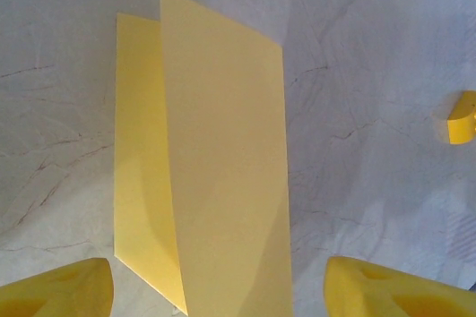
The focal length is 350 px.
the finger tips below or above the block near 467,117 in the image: below
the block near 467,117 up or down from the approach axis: down
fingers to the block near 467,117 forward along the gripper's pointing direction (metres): 0.271
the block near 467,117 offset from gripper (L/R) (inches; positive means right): +10.4
